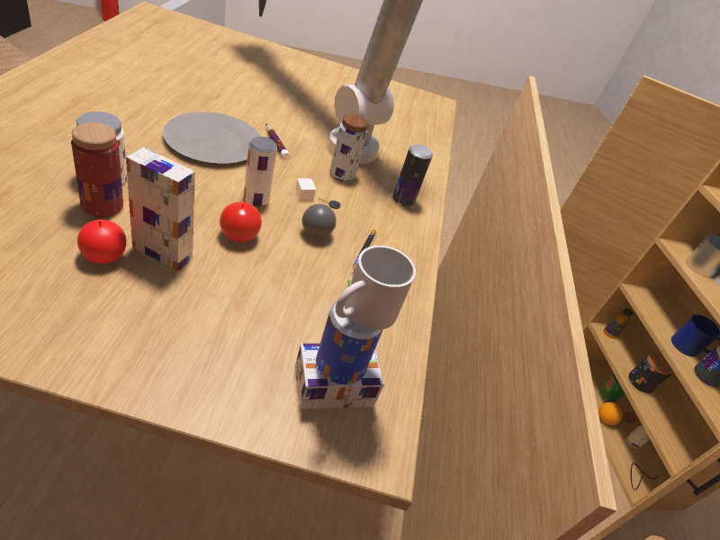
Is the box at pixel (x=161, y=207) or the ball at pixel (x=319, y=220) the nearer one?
box
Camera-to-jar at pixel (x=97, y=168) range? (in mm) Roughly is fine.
860
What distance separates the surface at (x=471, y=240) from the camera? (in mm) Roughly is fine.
1708
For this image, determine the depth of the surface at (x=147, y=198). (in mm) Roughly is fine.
811
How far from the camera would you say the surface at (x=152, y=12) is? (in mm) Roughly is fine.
1629
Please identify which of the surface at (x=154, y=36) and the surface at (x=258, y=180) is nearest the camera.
surface at (x=258, y=180)
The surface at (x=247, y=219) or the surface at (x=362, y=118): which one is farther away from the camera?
surface at (x=362, y=118)
